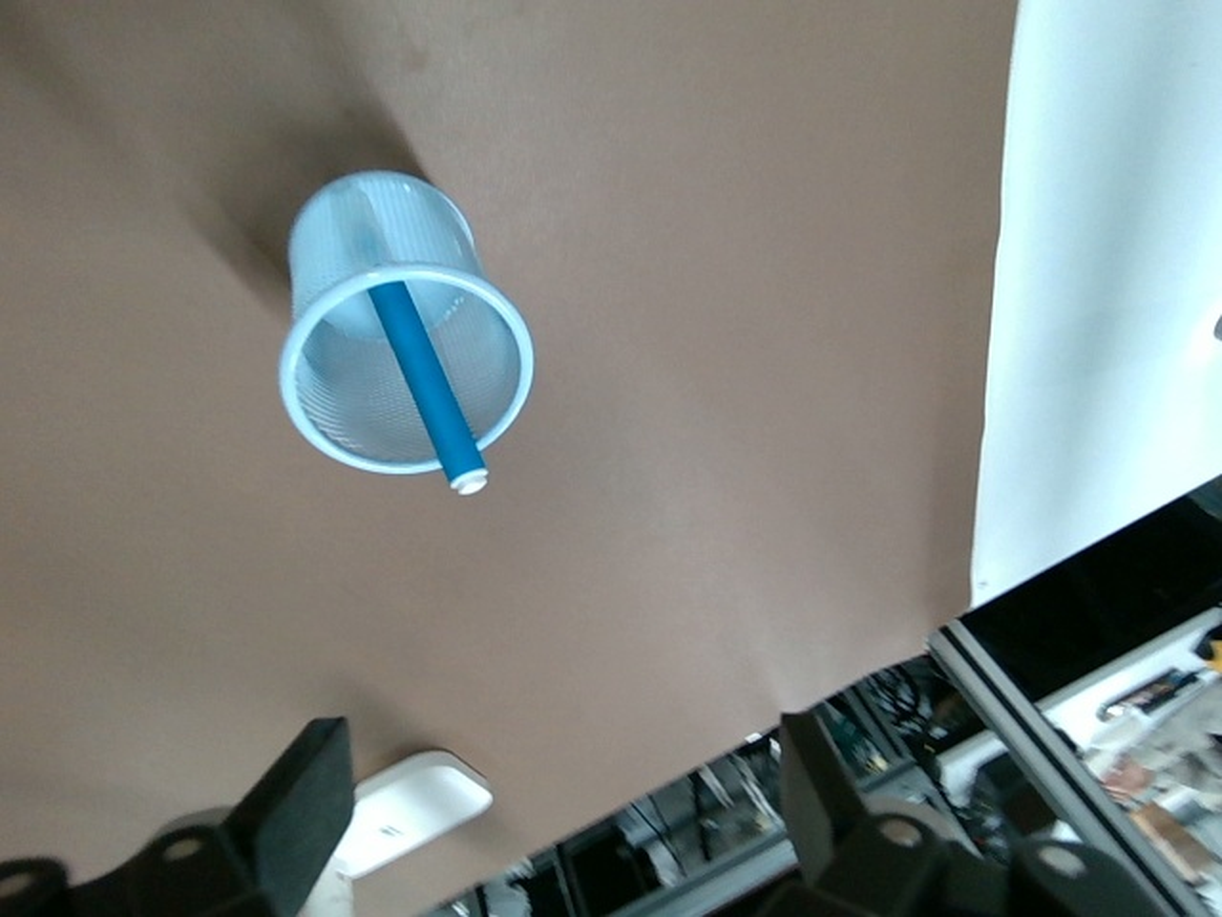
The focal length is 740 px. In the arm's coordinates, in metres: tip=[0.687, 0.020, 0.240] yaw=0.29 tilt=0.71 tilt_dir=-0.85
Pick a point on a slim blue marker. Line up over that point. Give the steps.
Slim blue marker: pixel (424, 384)
Where the gripper would land: (425, 325)
Error right in the image ≈ -0.005 m
Error up in the image ≈ -0.014 m
Image right, in the arm's axes = (cos(yaw), sin(yaw)) = (cos(0.29), sin(0.29)) = (0.958, 0.286)
Image up, in the arm's axes = (-sin(yaw), cos(yaw)) = (-0.286, 0.958)
Move = error right * image right + error up * image up = -0.005 * (0.958, 0.286) + (-0.014) * (-0.286, 0.958) = (-0.001, -0.015) m
Goal = tip + move = (0.687, 0.020) + (-0.001, -0.015) = (0.686, 0.005) m
Length of the move = sqrt((-0.001)^2 + (-0.015)^2) = 0.015 m
Lined up before moving (within 0.02 m)? 0.015 < 0.02, so yes
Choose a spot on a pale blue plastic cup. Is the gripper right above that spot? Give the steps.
Pale blue plastic cup: pixel (327, 268)
Where the gripper would land: (425, 325)
Error right in the image ≈ -0.028 m
Error up in the image ≈ 0.031 m
Image right, in the arm's axes = (cos(yaw), sin(yaw)) = (cos(0.29), sin(0.29)) = (0.958, 0.286)
Image up, in the arm's axes = (-sin(yaw), cos(yaw)) = (-0.286, 0.958)
Move = error right * image right + error up * image up = -0.028 * (0.958, 0.286) + 0.031 * (-0.286, 0.958) = (-0.036, 0.022) m
Goal = tip + move = (0.687, 0.020) + (-0.036, 0.022) = (0.651, 0.042) m
Length of the move = sqrt((-0.036)^2 + 0.022^2) = 0.042 m
Lined up (within 0.02 m)? 0.042 >= 0.02, so no
